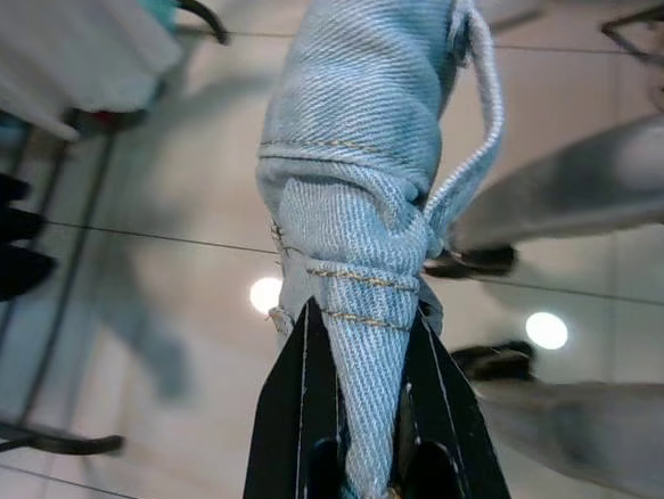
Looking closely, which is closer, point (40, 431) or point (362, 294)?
point (362, 294)

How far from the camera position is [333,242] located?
3.34 inches

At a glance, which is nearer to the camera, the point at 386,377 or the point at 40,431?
the point at 386,377

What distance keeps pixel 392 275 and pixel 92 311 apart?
3.489 ft

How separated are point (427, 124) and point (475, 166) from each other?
0.014 meters

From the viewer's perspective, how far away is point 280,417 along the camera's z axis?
0.068 metres

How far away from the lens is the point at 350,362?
74 mm

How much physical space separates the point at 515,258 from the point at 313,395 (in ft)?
2.631

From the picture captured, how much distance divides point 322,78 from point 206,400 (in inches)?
37.26

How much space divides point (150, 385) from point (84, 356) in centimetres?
16.2

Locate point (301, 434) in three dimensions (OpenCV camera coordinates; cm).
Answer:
(-0.4, 2.6, 6.5)

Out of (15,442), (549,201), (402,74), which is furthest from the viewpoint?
(15,442)

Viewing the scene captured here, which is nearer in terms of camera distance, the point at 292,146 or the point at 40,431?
the point at 292,146

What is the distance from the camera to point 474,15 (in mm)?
106

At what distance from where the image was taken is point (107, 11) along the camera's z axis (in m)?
0.844

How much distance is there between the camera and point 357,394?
72mm

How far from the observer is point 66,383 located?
97.1 cm

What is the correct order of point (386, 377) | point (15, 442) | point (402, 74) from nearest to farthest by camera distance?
point (386, 377)
point (402, 74)
point (15, 442)

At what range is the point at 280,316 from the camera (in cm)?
11.0

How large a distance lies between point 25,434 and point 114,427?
0.156 meters

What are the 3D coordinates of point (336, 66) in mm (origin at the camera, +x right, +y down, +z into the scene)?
(1, -40, 101)

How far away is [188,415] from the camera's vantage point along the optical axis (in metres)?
0.942

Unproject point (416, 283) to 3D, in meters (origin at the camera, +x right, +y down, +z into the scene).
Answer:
(0.015, 0.006, 0.082)
